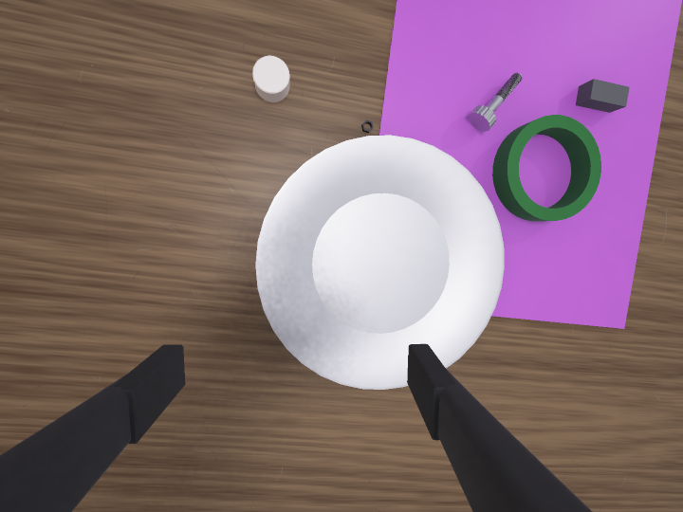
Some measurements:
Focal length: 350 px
> Work out how far the plate at (378, 260) is from the block at (602, 96).
A. 125 cm B. 27 cm C. 58 cm D. 268 cm
B
> the depth at the nut at (368, 122)?
A. 33 cm B. 81 cm C. 21 cm D. 51 cm
A
> depth from camera for the plate at (378, 260)
A. 33 cm B. 173 cm C. 100 cm D. 58 cm
A
> how far between the cylinder at (271, 79) and the bolt at (486, 114)
A. 29 cm B. 19 cm C. 44 cm
B
> Does pixel (398, 278) sit beyond the 58 cm mark from the camera?
A. No B. Yes
A
> Depth reading at the cylinder at (271, 79)?
A. 29 cm B. 14 cm C. 7 cm D. 3 cm
A
> Camera distance of the block at (602, 96)?
A. 8 cm B. 4 cm C. 34 cm D. 17 cm
C
